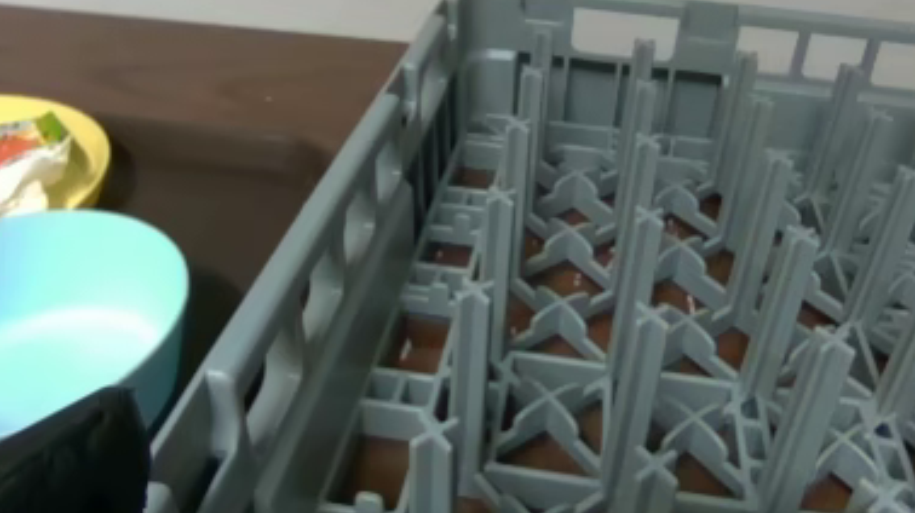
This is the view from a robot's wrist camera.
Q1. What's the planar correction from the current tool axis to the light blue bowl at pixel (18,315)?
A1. 20 cm left; 11 cm down

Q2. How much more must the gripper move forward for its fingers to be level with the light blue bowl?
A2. 18 cm

